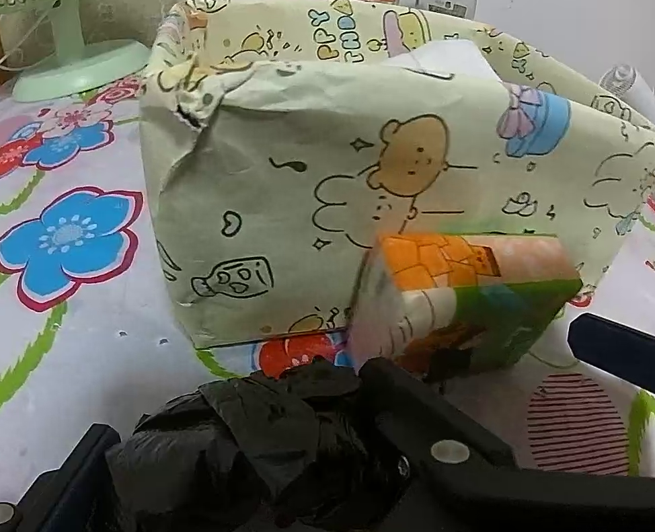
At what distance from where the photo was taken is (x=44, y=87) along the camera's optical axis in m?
0.330

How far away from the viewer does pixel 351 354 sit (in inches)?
5.60

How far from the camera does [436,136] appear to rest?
0.314ft

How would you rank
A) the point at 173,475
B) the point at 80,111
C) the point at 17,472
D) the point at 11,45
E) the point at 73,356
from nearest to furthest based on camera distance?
1. the point at 173,475
2. the point at 17,472
3. the point at 73,356
4. the point at 80,111
5. the point at 11,45

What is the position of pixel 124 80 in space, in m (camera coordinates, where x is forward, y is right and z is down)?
(0.362, -0.201, -0.201)

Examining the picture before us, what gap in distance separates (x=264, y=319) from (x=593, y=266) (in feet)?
0.497

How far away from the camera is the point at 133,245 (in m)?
0.179

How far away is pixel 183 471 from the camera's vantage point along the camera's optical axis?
0.071 metres

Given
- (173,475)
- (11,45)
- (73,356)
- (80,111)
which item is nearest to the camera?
(173,475)

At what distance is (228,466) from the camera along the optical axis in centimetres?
7.2

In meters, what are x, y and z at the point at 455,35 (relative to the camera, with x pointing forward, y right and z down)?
(0.223, 0.084, -0.145)

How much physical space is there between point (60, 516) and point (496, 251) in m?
0.130

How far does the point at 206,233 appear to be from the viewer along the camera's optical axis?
0.101m

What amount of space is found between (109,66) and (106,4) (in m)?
0.173

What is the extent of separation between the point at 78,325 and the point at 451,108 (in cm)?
15.2

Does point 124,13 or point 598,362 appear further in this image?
point 124,13

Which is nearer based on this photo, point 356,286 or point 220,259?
point 220,259

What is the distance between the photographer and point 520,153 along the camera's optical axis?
0.108m

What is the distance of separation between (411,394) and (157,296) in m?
0.114

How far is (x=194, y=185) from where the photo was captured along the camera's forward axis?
9.0 centimetres

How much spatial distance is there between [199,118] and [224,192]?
0.022 m

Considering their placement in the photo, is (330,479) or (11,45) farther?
(11,45)

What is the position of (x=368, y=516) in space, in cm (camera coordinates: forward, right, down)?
(8.8, 1.2, 6.0)
